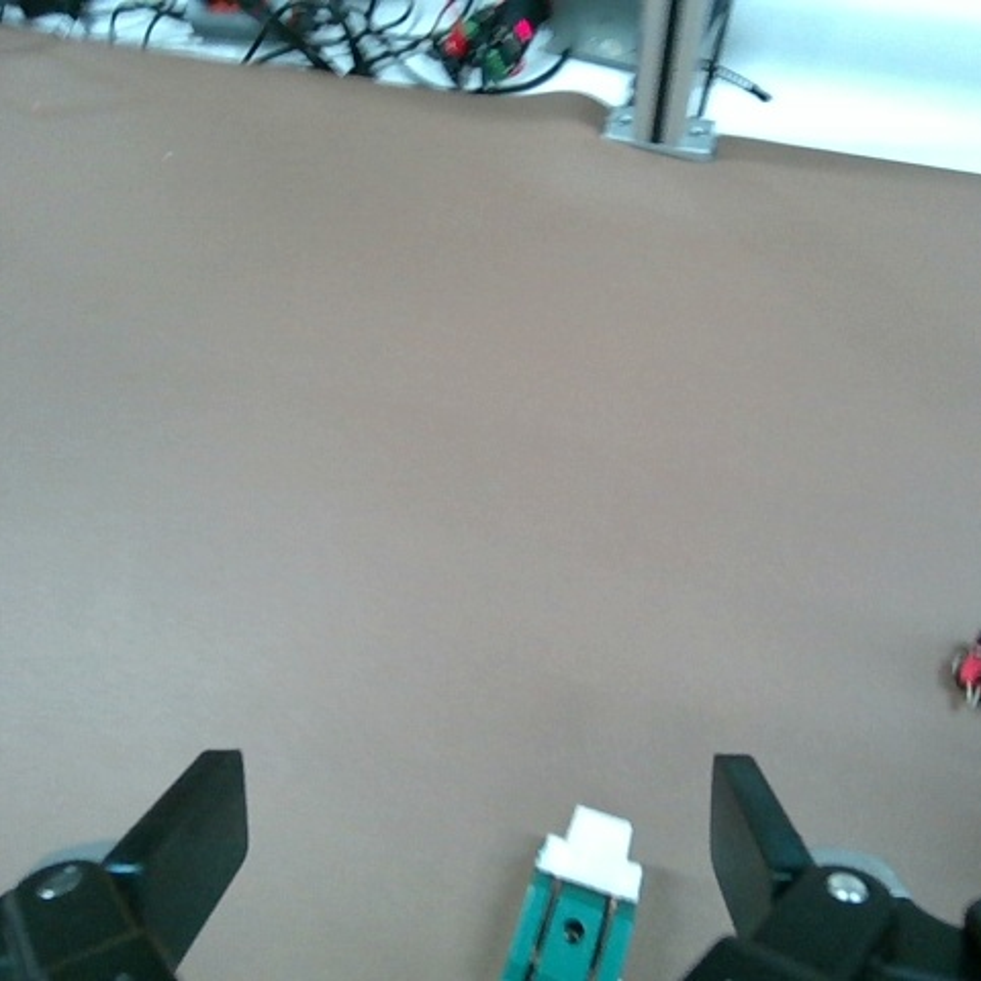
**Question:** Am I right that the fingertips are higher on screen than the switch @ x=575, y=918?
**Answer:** Yes.

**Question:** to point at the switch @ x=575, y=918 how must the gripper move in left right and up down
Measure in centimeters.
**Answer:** 2.8cm to the right and 10.8cm down should do it.

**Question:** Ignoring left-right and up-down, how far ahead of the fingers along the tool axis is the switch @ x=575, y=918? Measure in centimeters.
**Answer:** Roughly 12.5cm ahead of the tips.

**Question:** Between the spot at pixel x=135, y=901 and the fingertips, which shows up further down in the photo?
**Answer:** In the photo, the spot at pixel x=135, y=901 appears further down.

